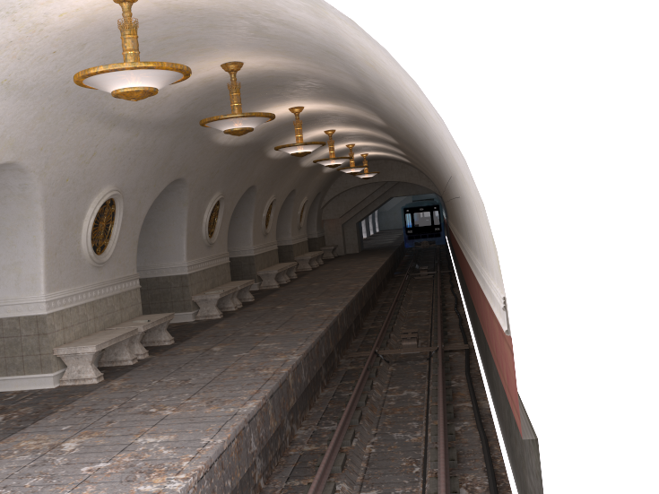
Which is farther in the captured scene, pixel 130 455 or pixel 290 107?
pixel 290 107

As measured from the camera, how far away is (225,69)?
10324 mm

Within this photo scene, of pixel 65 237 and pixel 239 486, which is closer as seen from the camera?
pixel 239 486

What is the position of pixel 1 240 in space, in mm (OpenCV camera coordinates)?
(-4309, -81, 10316)

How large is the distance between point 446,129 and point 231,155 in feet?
38.2

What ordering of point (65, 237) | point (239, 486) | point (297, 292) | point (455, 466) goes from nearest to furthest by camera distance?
point (239, 486), point (455, 466), point (65, 237), point (297, 292)

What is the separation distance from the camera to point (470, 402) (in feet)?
38.5

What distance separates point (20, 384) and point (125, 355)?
1636 mm

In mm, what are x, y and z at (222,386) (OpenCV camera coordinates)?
(-1263, 1651, 9446)

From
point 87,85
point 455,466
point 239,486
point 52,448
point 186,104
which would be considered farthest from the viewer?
point 186,104

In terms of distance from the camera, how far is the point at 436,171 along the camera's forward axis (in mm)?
16175

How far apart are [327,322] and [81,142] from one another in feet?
19.1

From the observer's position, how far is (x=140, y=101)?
10.5m

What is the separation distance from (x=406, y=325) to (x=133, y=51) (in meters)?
14.8

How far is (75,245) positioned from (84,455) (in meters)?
4.80

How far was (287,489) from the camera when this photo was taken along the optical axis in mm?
8751

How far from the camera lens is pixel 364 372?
13527 millimetres

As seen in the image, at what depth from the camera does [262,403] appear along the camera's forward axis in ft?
28.2

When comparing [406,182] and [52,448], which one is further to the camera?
[406,182]

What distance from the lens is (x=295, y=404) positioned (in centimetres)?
1109

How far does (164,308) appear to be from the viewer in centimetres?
1644

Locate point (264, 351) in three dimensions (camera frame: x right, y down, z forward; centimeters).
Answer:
(-95, 153, 1174)

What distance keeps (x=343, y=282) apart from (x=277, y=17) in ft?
48.8
